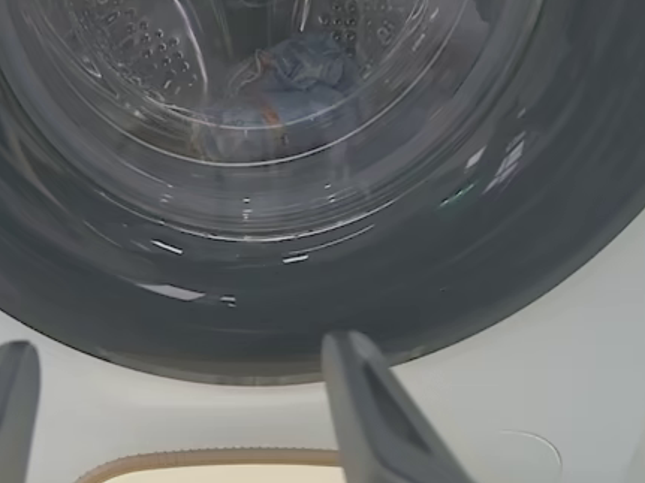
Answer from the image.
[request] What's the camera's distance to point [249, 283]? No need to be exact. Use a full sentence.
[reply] In camera coordinates, point [249, 283] has a depth of 447 millimeters.
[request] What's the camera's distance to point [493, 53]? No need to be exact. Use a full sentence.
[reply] In camera coordinates, point [493, 53] has a depth of 445 millimeters.
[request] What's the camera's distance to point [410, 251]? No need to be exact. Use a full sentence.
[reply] In camera coordinates, point [410, 251] has a depth of 449 millimeters.
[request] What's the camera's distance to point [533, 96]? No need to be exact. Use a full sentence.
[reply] In camera coordinates, point [533, 96] has a depth of 432 millimeters.
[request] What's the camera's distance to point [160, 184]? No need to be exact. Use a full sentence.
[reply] In camera coordinates, point [160, 184] has a depth of 457 millimeters.
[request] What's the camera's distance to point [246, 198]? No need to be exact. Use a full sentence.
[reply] In camera coordinates, point [246, 198] has a depth of 470 millimeters.
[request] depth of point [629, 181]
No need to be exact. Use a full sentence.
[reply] In this image, the depth of point [629, 181] is roughly 434 millimeters.
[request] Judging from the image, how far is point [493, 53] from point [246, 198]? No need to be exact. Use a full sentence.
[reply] Point [493, 53] and point [246, 198] sit about 165 millimeters from each other.
